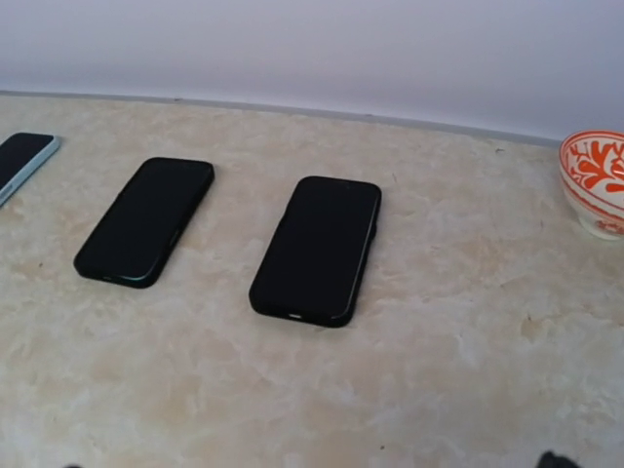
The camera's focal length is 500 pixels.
the spot at pixel (239, 372) depth value: 0.319 meters
measured depth of the spot at pixel (273, 253): 0.380 meters
distance the spot at pixel (100, 53) to the spot at pixel (580, 155): 0.558 meters
